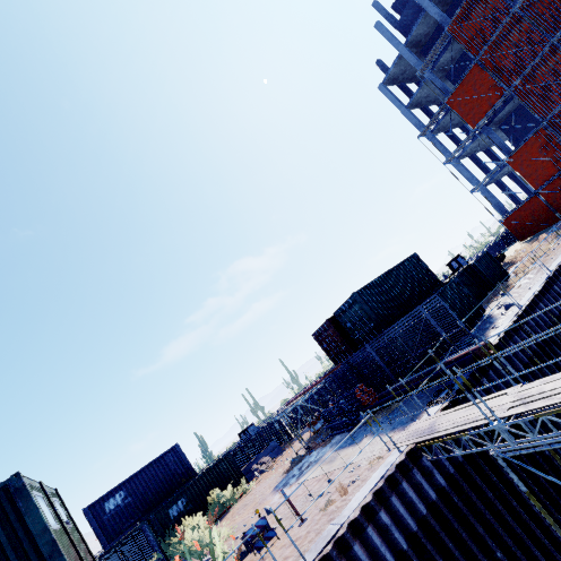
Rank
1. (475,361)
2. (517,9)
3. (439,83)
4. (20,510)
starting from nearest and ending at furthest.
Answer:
(20,510)
(475,361)
(517,9)
(439,83)

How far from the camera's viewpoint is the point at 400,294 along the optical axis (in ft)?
65.0

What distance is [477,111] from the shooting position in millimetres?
33215

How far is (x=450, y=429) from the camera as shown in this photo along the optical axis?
8.64 m

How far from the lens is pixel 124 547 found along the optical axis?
74.5ft

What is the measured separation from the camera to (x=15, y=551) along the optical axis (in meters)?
6.67

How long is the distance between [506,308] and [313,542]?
539 inches

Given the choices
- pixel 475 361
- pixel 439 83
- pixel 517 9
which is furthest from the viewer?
pixel 439 83

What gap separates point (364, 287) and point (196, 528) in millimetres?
15040

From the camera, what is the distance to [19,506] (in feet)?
23.1

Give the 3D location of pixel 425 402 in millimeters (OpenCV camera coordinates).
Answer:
(5114, 4295, 12184)

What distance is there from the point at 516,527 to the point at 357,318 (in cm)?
1136

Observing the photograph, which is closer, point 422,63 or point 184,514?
point 184,514

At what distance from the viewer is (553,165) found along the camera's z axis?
30336 mm

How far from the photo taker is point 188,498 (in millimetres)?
21913

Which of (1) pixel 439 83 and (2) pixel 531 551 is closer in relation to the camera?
(2) pixel 531 551

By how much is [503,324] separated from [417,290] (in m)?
6.16

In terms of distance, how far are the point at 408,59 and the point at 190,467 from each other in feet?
139

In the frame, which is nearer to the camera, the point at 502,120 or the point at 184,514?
the point at 184,514

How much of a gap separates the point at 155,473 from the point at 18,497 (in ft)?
58.0

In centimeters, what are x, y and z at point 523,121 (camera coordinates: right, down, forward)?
(2418, -1558, 3591)

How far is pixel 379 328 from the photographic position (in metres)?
18.3

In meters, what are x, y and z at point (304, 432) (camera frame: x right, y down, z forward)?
(2.06, 12.45, 28.56)
